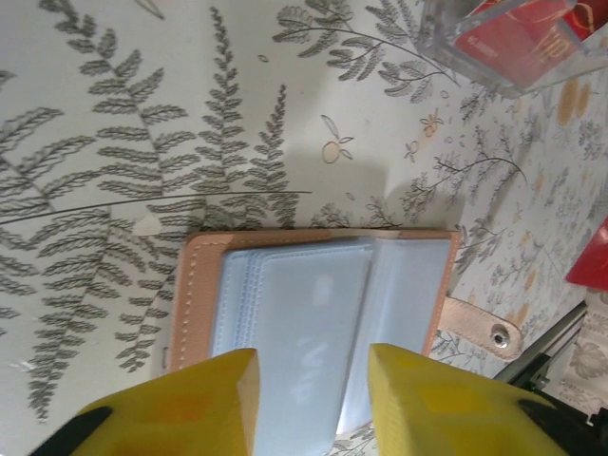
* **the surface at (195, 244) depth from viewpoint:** 10.1 centimetres
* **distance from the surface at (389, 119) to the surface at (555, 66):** 10.1 centimetres
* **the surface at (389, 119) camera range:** 15.0 centimetres
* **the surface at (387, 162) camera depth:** 15.7 centimetres
